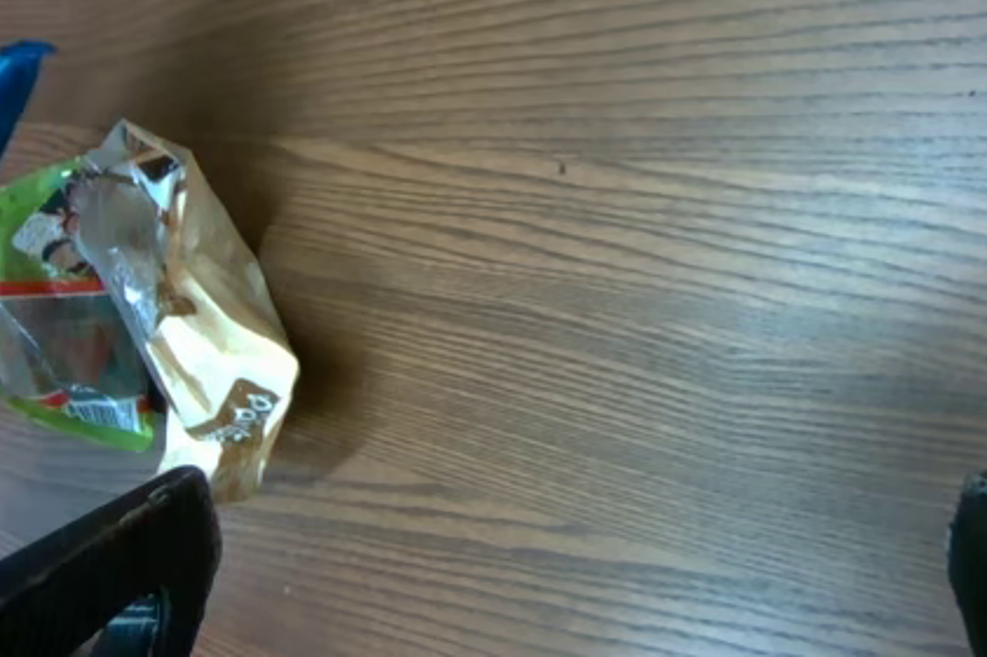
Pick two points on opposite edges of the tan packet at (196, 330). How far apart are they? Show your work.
Actual size ~ 19.3 cm
Edge pixels: (120, 125), (255, 488)
Size in the image = sqrt((255 - 120)**2 + (488 - 125)**2) = 387 px
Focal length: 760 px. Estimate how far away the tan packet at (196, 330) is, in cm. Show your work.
Distance = focal length * actual size / size in the image = 760 * 19.3 / 387 = 37.9 cm
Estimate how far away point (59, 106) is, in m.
0.514
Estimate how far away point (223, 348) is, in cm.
35.9
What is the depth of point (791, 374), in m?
0.305
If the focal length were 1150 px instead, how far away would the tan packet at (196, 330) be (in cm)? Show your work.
Distance = focal length * actual size / size in the image = 1150 * 19.3 / 387 = 57.4 cm
